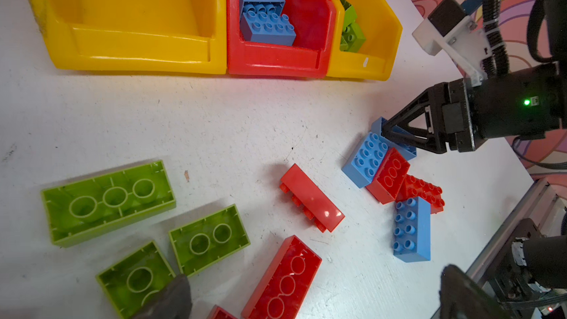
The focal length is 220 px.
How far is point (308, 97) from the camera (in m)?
0.291
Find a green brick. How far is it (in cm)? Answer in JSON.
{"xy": [94, 206], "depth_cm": 14.5}
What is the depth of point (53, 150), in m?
0.158
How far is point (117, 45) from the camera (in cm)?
16.8
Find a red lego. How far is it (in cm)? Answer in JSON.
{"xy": [320, 209], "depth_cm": 19.8}
